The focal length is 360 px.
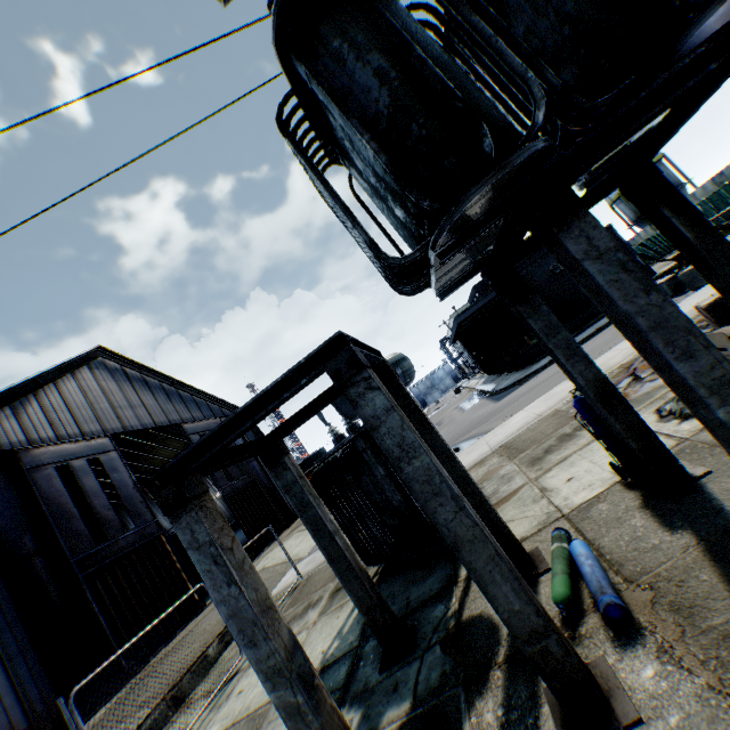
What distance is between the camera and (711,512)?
383 cm

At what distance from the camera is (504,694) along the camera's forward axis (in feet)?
11.4

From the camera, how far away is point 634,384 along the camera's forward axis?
8.72m

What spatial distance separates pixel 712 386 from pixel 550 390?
1240 centimetres

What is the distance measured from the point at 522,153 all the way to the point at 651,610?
413 centimetres

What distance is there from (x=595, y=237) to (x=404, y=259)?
1.72 m

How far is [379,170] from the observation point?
3.86 m

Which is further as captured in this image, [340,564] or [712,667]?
[340,564]

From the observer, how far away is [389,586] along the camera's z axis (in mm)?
7449

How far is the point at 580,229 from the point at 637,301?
2.35ft

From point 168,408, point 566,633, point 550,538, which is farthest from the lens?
point 168,408

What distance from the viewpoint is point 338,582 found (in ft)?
32.5

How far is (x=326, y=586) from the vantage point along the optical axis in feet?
33.5

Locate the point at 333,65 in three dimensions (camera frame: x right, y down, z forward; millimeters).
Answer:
(-304, -2902, 3537)

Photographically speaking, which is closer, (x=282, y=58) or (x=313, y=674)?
(x=313, y=674)

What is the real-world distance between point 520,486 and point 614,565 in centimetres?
370

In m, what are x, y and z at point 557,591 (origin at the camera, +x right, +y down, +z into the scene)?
(2.06, 2.43, 3.91)

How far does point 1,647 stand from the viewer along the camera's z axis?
11820 millimetres

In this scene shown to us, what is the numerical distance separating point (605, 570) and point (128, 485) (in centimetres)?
2178

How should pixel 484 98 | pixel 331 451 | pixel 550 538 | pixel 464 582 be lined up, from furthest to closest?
pixel 331 451, pixel 464 582, pixel 550 538, pixel 484 98

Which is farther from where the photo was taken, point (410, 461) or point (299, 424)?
point (299, 424)

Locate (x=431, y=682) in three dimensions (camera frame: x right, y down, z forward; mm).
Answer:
(777, 3699, 4250)

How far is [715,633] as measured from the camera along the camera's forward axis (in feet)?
9.11
